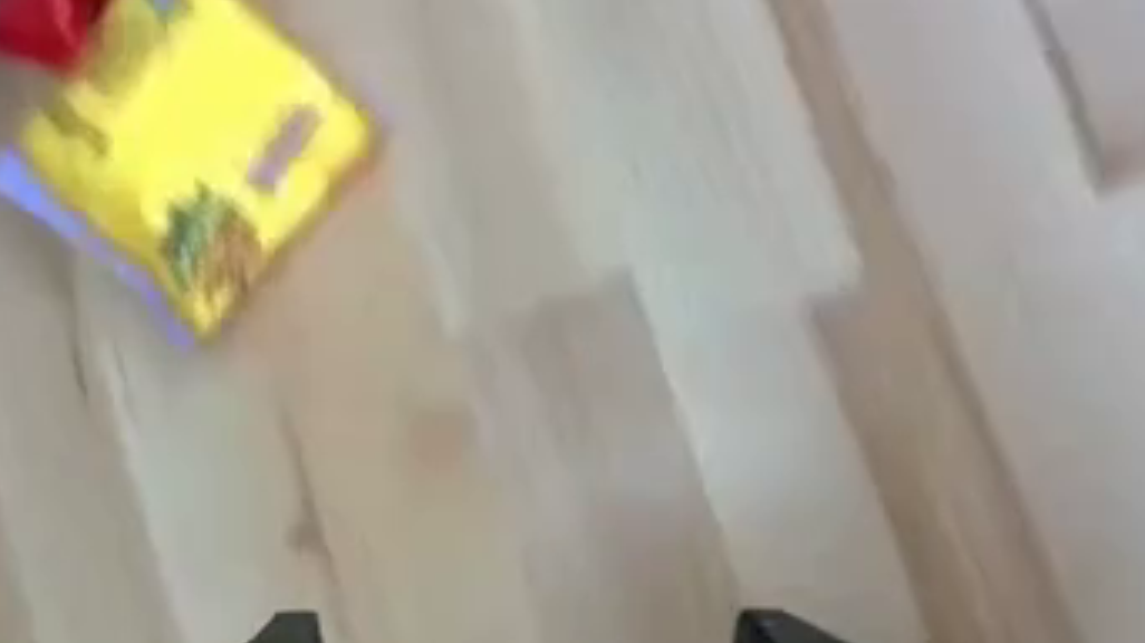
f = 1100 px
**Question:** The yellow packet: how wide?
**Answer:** 0.066 m

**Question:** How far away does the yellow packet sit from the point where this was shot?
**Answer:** 0.248 m

